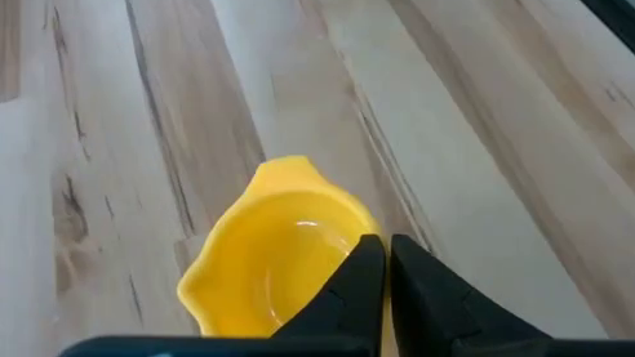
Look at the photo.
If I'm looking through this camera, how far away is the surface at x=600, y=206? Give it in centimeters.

15.5cm.

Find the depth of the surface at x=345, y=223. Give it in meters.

0.121m.

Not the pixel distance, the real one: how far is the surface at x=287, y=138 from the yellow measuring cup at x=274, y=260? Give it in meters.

0.070m.

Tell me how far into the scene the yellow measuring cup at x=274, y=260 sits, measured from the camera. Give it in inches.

5.1in.

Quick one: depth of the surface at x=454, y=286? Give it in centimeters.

7.4cm.

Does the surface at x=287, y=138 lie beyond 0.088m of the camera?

Yes.

